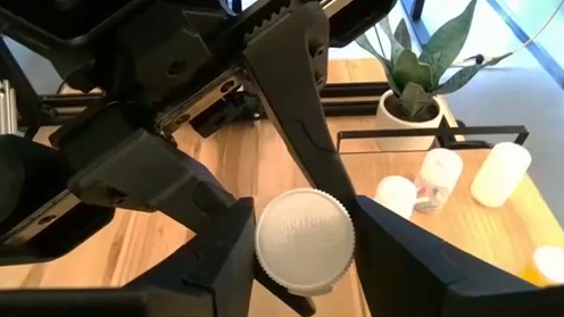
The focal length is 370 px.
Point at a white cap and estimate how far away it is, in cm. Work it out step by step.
Location: (305, 231)
Opposite edges: (262, 211), (347, 267)
Apparent size = √((347 - 262)² + (267 - 211)²) = 102 px
True size ≈ 2.6 cm
Depth = focal length × true size / apparent size = 370 × 2.6 / 102 = 9.4 cm
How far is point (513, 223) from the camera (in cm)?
34.5
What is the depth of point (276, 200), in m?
0.102
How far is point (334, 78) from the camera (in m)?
0.747
